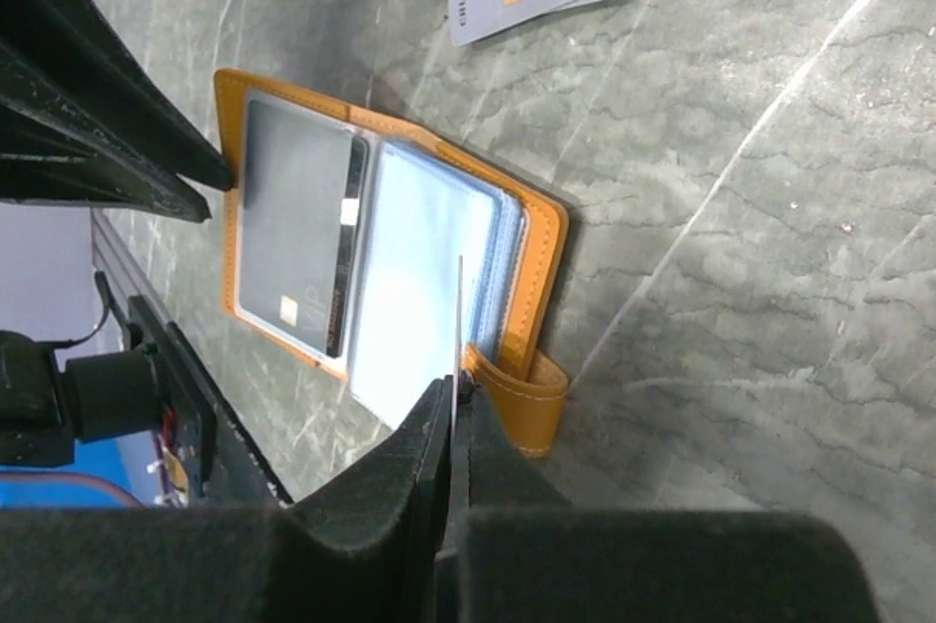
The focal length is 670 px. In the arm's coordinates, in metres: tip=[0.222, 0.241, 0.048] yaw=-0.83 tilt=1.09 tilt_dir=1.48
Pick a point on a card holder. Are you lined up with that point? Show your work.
Card holder: pixel (523, 380)
Spot straight below the gripper: (583, 369)
Error right in the image ≈ -0.016 m
Error up in the image ≈ -0.004 m
Image right, in the arm's axes = (cos(yaw), sin(yaw)) = (cos(-0.83), sin(-0.83)) = (0.675, -0.738)
Image up, in the arm's axes = (-sin(yaw), cos(yaw)) = (0.738, 0.675)
Move = error right × image right + error up × image up = -0.016 × (0.675, -0.738) + (-0.004) × (0.738, 0.675) = (-0.014, 0.009) m
New position = tip + move = (0.222, 0.241) + (-0.014, 0.009) = (0.208, 0.250) m
Distance to move = √((-0.014)² + 0.009²) = 0.017 m
Lined up (within 0.02 m)? 0.017 < 0.02, so yes
